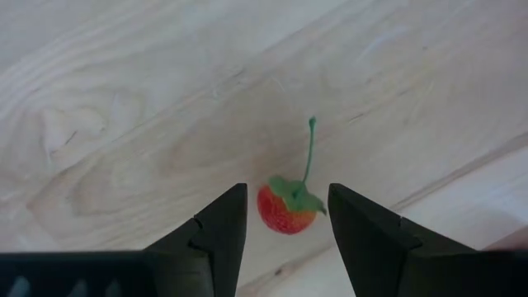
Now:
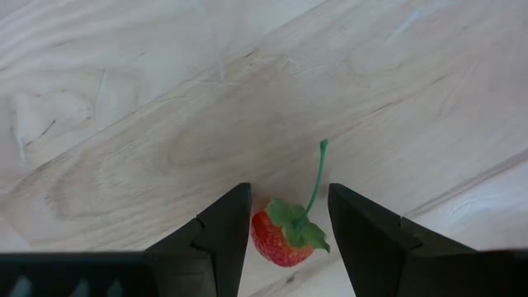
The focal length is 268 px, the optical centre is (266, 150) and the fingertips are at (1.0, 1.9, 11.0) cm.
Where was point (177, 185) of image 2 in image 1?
[178, 186]
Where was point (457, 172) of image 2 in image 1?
[429, 172]
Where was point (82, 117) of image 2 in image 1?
[98, 129]
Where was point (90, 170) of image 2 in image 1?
[104, 174]
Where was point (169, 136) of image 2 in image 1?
[171, 144]
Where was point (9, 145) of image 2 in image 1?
[39, 153]
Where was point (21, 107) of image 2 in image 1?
[48, 121]
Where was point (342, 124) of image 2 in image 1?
[322, 132]
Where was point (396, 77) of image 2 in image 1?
[366, 91]
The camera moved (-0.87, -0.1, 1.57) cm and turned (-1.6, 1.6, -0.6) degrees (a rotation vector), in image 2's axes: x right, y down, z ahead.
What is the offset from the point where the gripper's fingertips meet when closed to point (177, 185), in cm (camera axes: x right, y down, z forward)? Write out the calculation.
In image 1: (178, 186)
Lens distortion: small
Corrected for the turn = (178, 186) rotated by (1.6, -1.6, 0.6) degrees = (170, 178)
Disparity in x = 170 − 177 = -7 px, too small to triangulate
Depth ≈ 10.8 cm
Right of the camera = (x − centre x) × depth ÷ focal length = (177 − 266) × 10.8 ÷ 268 = -3.6 cm
Down from the camera = (y − centre y) × depth ÷ focal length = (185 − 150) × 10.8 ÷ 268 = 1.4 cm
Offset = (right, down, depth) − fingertips = (-3.6, 1.4, 10.8) − (1.0, 1.9, 11.0) = (-4.6, -0.5, -0.2) cm
Between the fingers? maybe
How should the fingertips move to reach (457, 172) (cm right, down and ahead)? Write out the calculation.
In image 1: (429, 172)
Lens distortion: small
Corrected for the turn = (429, 172) rotated by (1.6, -1.6, 0.6) degrees = (418, 166)
Disparity in x = 418 − 457 = -39 px
Pixels from centre = 418 − 266 = 152 px
Depth = (focal length × move right − pixels from centre × move ahead) ÷ disparity = (268 × (-0.87) − 152 × 1.57) ÷ (-39) = (-233.16 − 238.64) ÷ (-39) = -471.8 ÷ (-39) = 12.1 cm
Right of the camera = (x − centre x) × depth ÷ focal length = (457 − 266) × 12.1 ÷ 268 = 8.6 cm
Down from the camera = (y − centre y) × depth ÷ focal length = (172 − 150) × 12.1 ÷ 268 = 1.0 cm
Offset = (right, down, depth) − fingertips = (8.6, 1.0, 12.1) − (1.0, 1.9, 11.0) = (7.6, -0.9, 1.1) cm
Between the fingers? no
